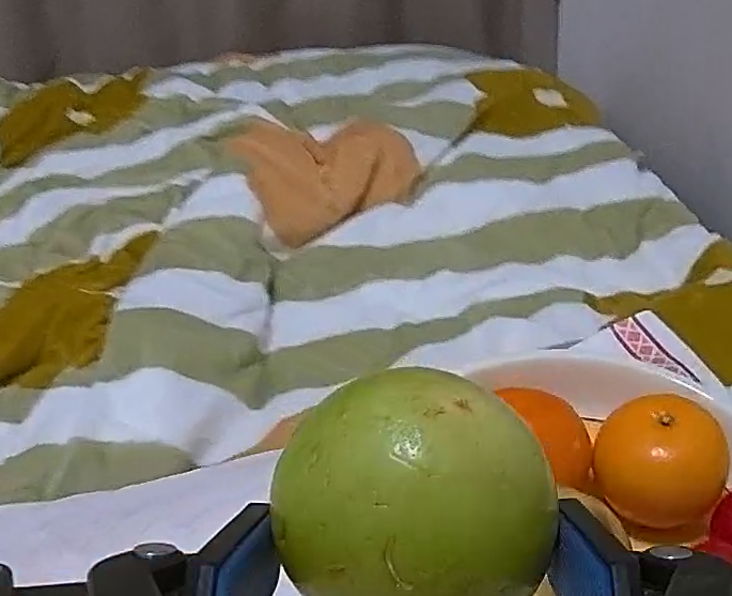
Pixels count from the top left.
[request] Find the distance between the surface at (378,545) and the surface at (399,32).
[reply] 1.424 m.
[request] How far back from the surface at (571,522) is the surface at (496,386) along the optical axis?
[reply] 0.227 m.
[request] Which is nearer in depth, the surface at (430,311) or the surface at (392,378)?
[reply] The surface at (392,378).
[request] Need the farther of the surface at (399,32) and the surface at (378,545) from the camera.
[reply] The surface at (399,32).
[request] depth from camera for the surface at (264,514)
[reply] 0.136 m.
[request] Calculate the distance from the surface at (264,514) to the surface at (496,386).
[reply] 0.237 m.
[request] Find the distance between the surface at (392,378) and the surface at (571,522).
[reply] 0.040 m.
